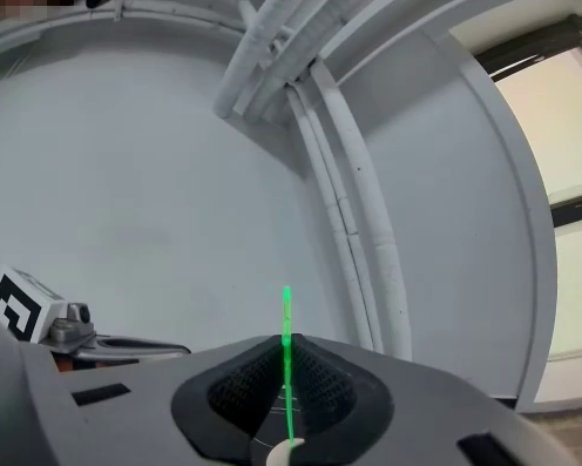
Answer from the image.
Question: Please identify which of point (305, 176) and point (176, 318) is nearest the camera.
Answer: Point (176, 318).

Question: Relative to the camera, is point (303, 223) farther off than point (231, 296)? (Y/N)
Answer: Y.

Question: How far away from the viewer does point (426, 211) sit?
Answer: 27.6 inches.

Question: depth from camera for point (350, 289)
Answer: 31.8 inches.

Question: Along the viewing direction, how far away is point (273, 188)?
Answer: 42.5 inches.

